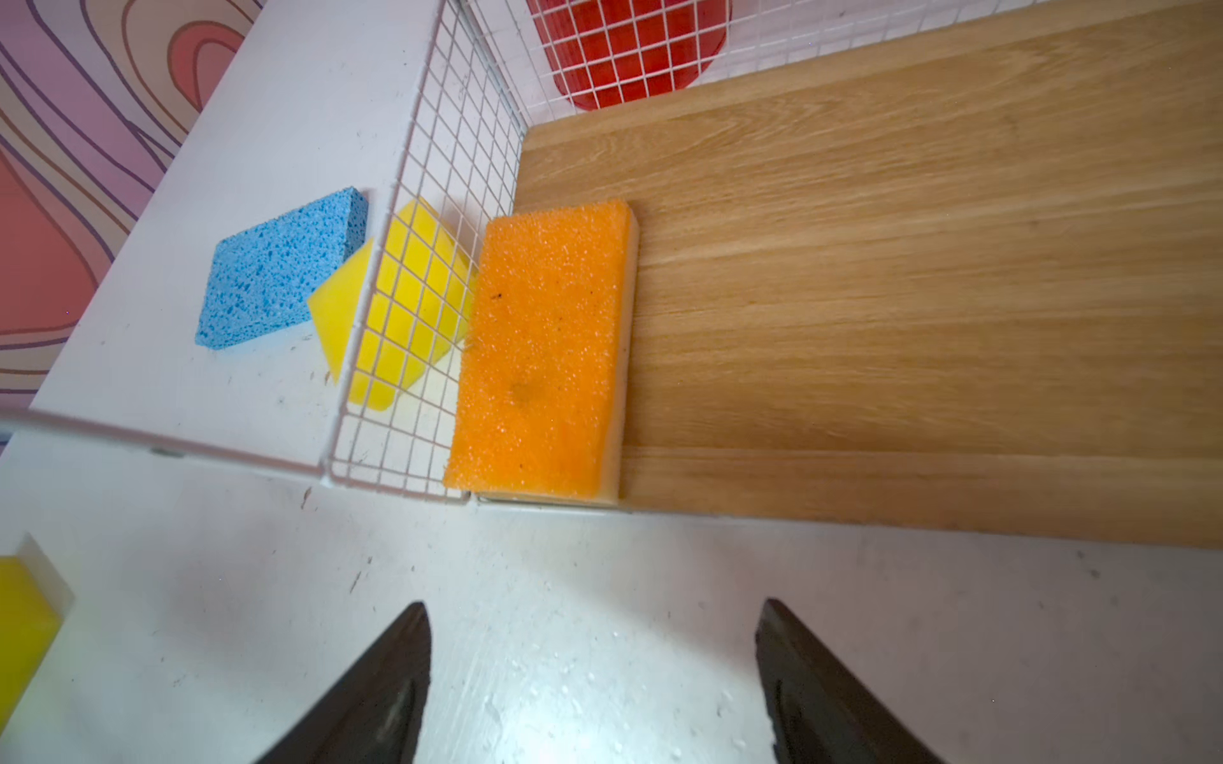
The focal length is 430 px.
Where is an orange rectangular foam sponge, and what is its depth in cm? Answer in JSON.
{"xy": [545, 354], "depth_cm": 16.9}
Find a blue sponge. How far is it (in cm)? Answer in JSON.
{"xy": [274, 261], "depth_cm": 27.6}
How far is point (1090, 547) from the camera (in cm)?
12.9
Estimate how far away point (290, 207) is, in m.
0.31
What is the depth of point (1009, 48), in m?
0.17
